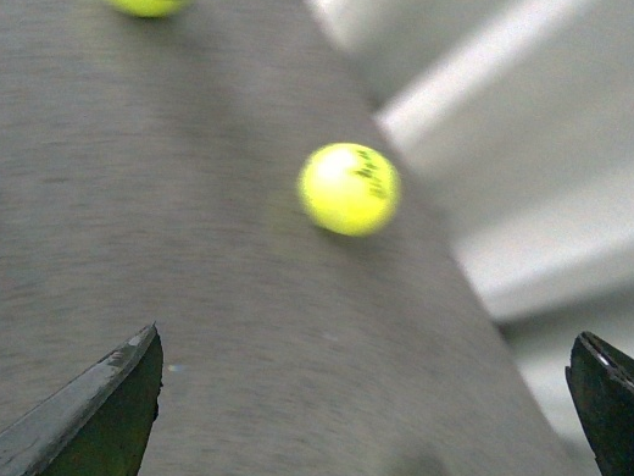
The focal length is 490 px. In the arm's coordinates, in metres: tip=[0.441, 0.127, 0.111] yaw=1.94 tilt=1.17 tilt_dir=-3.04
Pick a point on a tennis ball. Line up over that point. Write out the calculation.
Tennis ball: pixel (349, 184)
Spot straight below the gripper: (113, 459)
Offset right in the image ≈ 0.102 m
Offset up in the image ≈ 0.176 m
Image right, in the arm's axes = (cos(yaw), sin(yaw)) = (cos(1.94), sin(1.94)) = (-0.361, 0.933)
Image up, in the arm's axes = (-sin(yaw), cos(yaw)) = (-0.933, -0.361)
Move = offset right × image right + offset up × image up = 0.102 × (-0.361, 0.933) + 0.176 × (-0.933, -0.361) = (-0.201, 0.032) m
Target = tip + move = (0.441, 0.127) + (-0.201, 0.032) = (0.240, 0.159) m
Length of the move = √((-0.201)² + 0.032²) = 0.204 m
Lined up to begin with (within 0.02 m)? 0.204 ≥ 0.02, so no
